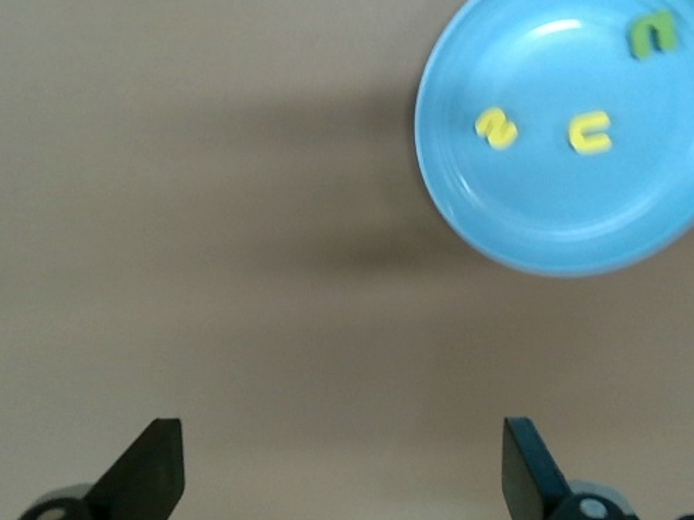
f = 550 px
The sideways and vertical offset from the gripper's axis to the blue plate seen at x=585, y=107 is 0.14 metres right and 0.12 metres up.
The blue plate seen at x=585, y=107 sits 0.26 metres from the gripper's fingertips.
